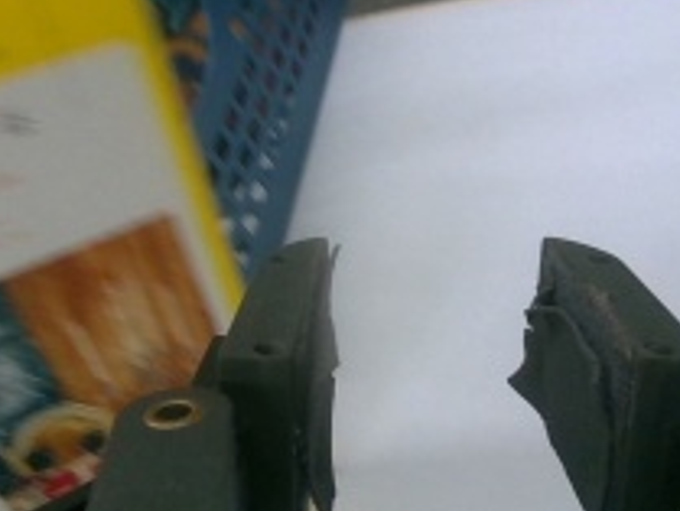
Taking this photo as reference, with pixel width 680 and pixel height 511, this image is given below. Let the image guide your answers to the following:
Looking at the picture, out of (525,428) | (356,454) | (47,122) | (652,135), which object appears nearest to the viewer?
(47,122)

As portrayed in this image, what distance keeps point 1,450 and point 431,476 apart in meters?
0.154

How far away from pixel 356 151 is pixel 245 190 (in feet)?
0.243

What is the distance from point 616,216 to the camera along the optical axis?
0.993 feet

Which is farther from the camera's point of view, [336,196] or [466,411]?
[336,196]

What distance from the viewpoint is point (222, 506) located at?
5.8 centimetres

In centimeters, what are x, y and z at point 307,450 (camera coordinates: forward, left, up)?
(7.7, 0.3, -2.1)

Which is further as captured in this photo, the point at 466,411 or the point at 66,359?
the point at 466,411

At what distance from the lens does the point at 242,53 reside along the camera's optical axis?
353 mm

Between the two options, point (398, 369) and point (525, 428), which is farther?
point (398, 369)

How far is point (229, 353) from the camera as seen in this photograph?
7.5 centimetres

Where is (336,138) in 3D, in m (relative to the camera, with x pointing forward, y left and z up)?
(0.403, 0.001, 0.067)

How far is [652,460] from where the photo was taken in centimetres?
7.2

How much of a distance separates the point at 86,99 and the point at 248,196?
0.601 ft

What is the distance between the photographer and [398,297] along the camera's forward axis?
328mm

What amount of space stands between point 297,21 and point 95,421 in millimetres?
272

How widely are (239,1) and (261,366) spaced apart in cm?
31.4

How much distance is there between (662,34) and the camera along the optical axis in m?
0.350

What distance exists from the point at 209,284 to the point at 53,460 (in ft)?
0.225

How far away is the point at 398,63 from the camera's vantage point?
417mm

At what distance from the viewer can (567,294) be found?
89 millimetres

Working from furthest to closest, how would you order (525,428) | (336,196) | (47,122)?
(336,196)
(525,428)
(47,122)

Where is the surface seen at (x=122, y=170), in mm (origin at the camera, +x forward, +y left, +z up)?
(181, 55, 21)
